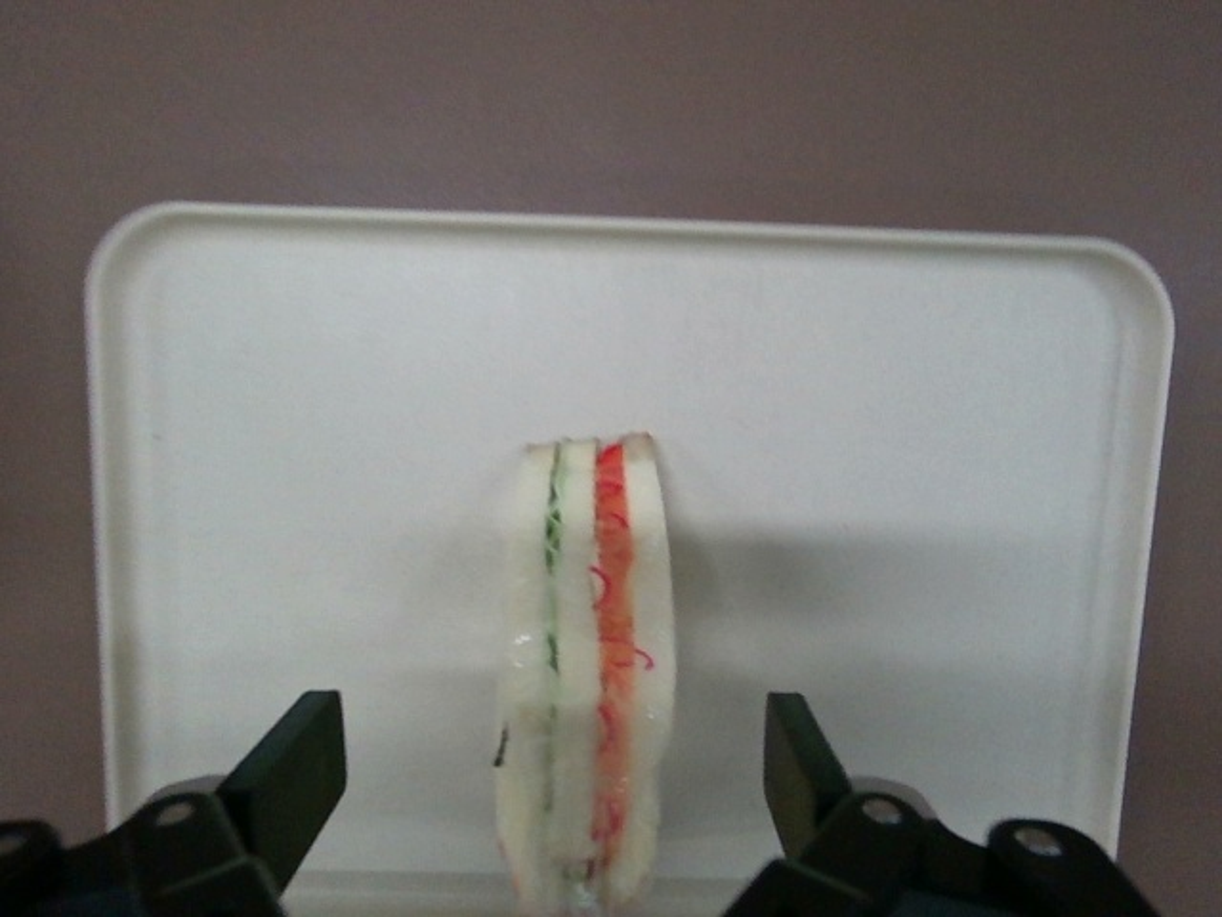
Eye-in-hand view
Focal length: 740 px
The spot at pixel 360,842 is 0 mm above the tabletop.
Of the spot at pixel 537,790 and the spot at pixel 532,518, the spot at pixel 532,518 is lower.
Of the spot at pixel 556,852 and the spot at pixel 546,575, the spot at pixel 556,852 is higher.
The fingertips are 113 mm off the tabletop.
